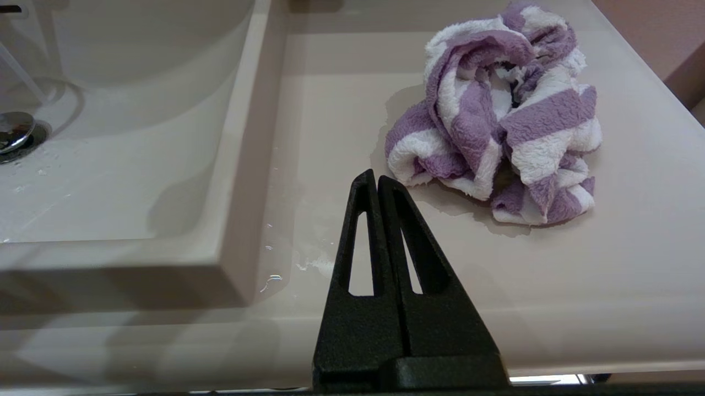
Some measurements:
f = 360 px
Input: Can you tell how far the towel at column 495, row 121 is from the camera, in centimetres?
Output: 23.5 centimeters
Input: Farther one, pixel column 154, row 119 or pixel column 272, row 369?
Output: pixel column 154, row 119
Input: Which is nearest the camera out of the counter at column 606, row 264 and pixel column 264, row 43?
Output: the counter at column 606, row 264
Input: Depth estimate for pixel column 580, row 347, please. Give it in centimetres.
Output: 19.7 centimeters
